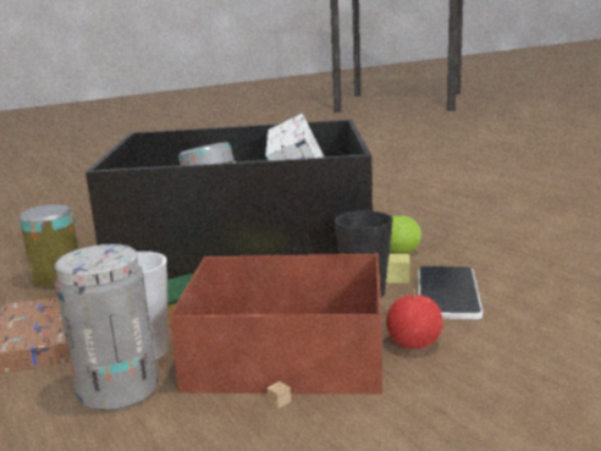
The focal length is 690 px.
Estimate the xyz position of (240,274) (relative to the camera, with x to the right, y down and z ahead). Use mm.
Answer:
(-75, 60, 842)

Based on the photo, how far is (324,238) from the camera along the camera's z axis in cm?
99.4

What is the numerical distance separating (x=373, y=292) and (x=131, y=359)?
0.307 metres

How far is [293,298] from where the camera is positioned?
2.776 ft

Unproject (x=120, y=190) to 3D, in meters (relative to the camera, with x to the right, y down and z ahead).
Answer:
(-0.254, -0.050, 0.964)

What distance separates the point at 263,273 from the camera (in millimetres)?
839

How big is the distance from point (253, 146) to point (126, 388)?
2.136ft

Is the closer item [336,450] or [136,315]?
[336,450]

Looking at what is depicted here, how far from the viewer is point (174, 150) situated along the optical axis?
124.4 centimetres

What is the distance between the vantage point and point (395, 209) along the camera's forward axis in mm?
1284

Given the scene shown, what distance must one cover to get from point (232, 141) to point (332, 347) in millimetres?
644

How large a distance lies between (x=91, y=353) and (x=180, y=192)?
0.353 meters

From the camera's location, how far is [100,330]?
652 mm

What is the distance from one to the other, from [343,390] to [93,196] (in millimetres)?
480

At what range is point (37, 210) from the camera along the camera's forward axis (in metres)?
1.001

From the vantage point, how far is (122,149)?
1147mm

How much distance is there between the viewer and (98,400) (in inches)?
26.61

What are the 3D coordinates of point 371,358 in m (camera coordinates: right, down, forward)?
(0.071, 0.132, 0.680)

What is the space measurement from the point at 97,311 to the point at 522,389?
0.426 metres
